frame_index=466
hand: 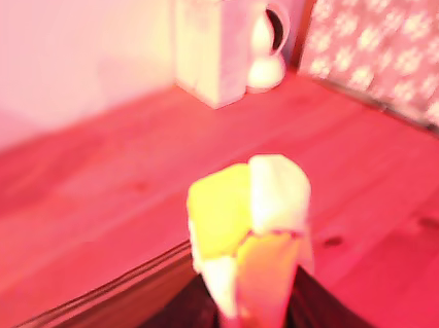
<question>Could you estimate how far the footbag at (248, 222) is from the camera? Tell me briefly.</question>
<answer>I'd say 10 centimeters.</answer>
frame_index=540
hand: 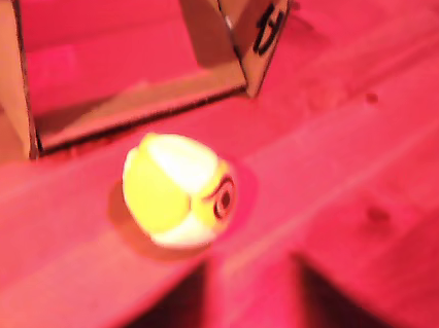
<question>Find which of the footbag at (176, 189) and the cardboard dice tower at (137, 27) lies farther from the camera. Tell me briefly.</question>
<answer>The cardboard dice tower is the farther one.</answer>
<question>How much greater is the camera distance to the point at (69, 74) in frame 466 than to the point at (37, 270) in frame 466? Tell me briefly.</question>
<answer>About 14 centimeters further away.</answer>
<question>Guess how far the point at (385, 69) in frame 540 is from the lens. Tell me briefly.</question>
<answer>Depth: 36 centimeters.</answer>
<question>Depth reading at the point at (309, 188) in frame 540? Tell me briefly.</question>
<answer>Approximately 28 centimeters.</answer>
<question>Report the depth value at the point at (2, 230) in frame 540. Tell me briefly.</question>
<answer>Estimated at 23 centimeters.</answer>
